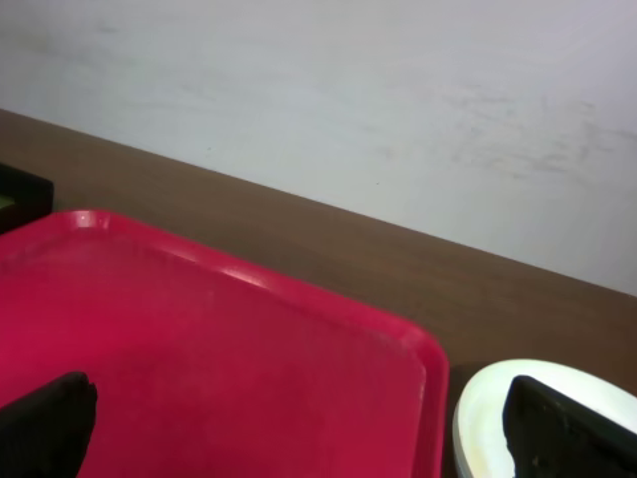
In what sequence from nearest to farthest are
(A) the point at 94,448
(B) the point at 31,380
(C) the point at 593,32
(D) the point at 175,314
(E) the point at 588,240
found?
1. (A) the point at 94,448
2. (B) the point at 31,380
3. (D) the point at 175,314
4. (C) the point at 593,32
5. (E) the point at 588,240

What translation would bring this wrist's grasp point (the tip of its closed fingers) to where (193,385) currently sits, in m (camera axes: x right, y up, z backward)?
(-0.084, -0.070, -0.207)

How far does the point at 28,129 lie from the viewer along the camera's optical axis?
26.49 inches

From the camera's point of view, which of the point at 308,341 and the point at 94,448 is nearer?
the point at 94,448

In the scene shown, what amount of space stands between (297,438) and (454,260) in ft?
1.18

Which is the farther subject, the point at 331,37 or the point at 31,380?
the point at 331,37

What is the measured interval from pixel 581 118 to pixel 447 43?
18.4 cm

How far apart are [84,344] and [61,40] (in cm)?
57.3

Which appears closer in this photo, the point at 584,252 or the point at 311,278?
the point at 311,278

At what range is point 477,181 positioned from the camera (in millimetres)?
586

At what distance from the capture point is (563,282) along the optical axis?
1.902ft

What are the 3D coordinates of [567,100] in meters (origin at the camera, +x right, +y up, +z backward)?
(0.295, 0.165, -0.522)

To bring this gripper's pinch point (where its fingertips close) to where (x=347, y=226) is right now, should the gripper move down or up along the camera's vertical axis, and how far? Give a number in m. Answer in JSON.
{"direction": "up", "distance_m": 0.052}

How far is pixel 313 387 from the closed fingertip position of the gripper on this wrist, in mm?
242

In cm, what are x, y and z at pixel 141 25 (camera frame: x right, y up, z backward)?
(-26.0, 31.3, -61.5)

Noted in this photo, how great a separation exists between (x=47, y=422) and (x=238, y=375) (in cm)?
25.3

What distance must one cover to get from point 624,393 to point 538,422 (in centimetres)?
33.6

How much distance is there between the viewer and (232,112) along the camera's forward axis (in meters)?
0.63

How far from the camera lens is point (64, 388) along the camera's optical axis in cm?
8.2

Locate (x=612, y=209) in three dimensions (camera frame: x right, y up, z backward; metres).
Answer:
(0.371, 0.038, -0.558)

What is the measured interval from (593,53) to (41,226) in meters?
0.62

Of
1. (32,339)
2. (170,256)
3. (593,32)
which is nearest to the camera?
(32,339)

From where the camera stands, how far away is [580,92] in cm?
51.5

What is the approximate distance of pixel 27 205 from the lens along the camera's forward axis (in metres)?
0.41

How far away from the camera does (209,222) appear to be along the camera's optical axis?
1.714ft

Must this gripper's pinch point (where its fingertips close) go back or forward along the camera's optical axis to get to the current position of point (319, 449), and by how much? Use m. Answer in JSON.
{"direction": "forward", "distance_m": 0.185}

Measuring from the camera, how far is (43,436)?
2.94 inches
